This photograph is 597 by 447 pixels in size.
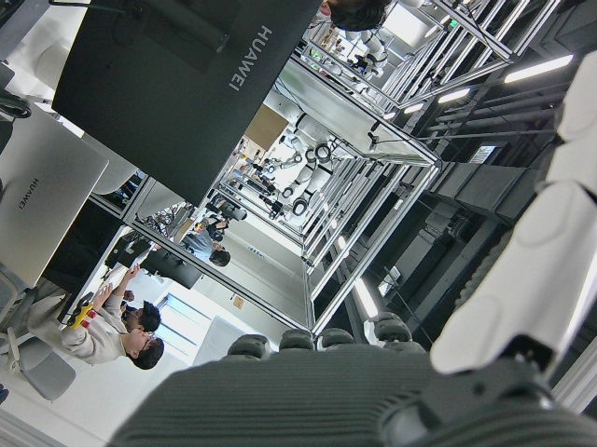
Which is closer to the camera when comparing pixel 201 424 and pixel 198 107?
pixel 201 424

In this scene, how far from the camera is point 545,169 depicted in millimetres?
122

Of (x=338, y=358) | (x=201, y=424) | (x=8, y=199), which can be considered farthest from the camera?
(x=8, y=199)

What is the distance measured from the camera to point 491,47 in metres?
2.185

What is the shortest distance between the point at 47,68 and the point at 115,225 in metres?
1.505

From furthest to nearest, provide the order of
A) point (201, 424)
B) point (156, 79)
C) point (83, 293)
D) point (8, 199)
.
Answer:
point (83, 293)
point (8, 199)
point (156, 79)
point (201, 424)

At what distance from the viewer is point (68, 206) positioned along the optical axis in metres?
0.856

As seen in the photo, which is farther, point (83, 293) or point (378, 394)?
point (83, 293)

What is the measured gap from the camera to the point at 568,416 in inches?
3.55

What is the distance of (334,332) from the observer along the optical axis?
20.4cm

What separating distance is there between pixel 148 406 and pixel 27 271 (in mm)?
917

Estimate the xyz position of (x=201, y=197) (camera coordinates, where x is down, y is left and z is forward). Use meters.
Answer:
(-0.050, 0.173, 0.763)

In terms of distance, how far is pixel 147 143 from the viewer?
2.447 ft

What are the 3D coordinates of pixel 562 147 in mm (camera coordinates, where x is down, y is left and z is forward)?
(-22, -74, 121)

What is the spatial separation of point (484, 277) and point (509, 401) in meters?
0.038

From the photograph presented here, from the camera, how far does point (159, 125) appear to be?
0.732 metres

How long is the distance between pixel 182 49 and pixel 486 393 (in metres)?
0.713

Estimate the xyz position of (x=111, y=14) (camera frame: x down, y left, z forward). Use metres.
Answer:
(-0.343, 0.304, 0.696)

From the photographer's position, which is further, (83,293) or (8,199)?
(83,293)

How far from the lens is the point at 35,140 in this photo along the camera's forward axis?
33.97 inches

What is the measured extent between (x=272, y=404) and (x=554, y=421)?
64 mm

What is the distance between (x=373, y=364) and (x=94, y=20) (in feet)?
2.547

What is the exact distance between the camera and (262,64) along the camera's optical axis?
685 millimetres
